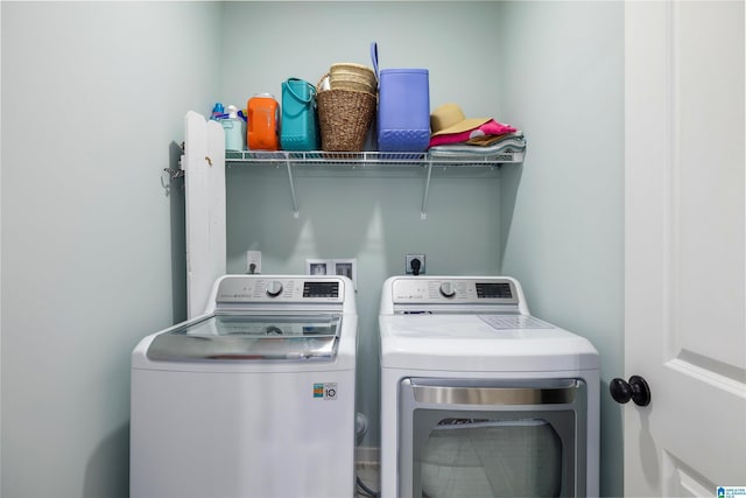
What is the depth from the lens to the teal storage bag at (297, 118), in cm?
159.0
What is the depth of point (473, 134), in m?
1.58
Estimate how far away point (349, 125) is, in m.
1.57
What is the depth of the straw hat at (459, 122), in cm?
170.3
